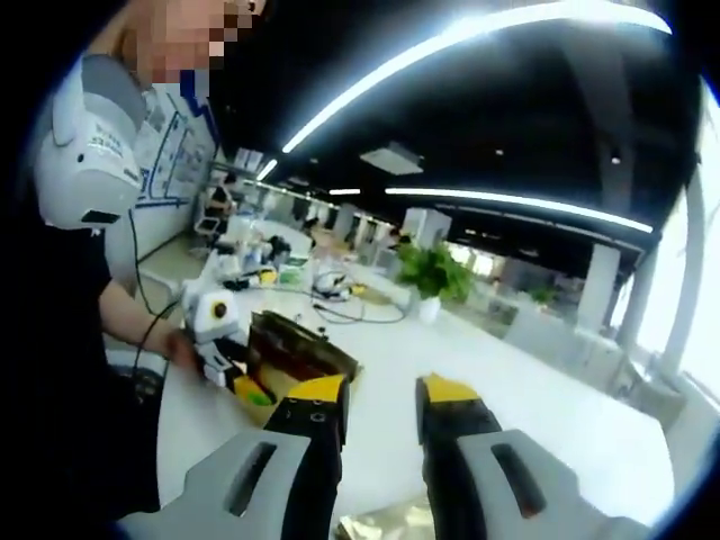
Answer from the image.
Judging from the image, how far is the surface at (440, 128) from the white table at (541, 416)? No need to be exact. 3.3m
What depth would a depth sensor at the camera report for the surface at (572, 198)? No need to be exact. 2.8m
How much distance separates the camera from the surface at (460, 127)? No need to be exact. 2.6m
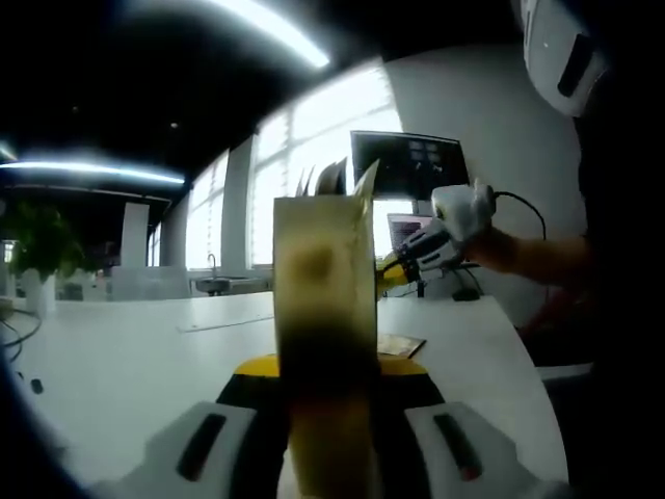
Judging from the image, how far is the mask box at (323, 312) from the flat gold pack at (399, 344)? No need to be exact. 0.3m
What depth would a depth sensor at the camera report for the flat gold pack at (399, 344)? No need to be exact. 0.3m
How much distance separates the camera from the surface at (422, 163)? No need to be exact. 1.0m
